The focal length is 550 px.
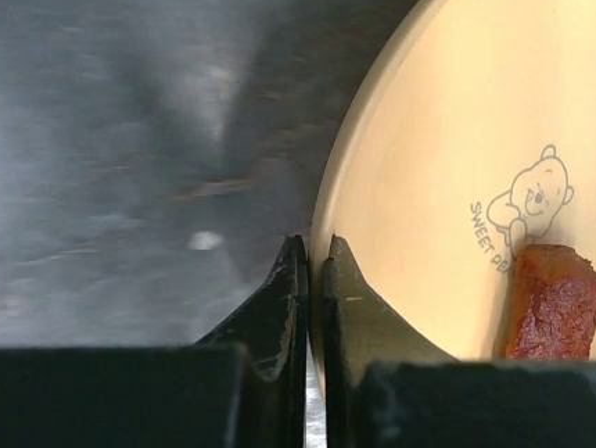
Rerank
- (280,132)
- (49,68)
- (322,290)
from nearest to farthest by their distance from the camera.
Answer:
(322,290), (49,68), (280,132)

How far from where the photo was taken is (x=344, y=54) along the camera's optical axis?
166mm

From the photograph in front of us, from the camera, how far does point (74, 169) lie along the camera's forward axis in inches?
6.04

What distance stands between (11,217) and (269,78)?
0.269 feet

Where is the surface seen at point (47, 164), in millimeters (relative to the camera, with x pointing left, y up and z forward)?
(68, 16, 151)

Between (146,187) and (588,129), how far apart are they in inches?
5.99

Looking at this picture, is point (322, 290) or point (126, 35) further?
point (126, 35)

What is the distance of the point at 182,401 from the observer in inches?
1.32

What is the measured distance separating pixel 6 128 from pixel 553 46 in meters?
0.162

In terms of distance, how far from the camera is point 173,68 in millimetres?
152

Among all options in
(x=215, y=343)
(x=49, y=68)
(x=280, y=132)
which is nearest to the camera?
(x=215, y=343)

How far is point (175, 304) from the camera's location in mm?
177

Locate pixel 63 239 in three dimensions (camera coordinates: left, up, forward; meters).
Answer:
(0.067, -0.004, 0.159)

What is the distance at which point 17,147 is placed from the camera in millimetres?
147

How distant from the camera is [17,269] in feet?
0.518

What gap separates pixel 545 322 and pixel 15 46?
0.603 feet

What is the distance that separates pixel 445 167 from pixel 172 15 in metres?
0.091

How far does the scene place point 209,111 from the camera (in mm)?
160

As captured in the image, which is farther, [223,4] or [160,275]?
[160,275]

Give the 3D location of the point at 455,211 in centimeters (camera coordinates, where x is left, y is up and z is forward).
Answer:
(-5.1, 0.4, 17.5)

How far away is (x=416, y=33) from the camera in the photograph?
0.395 feet

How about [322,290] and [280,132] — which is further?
[280,132]
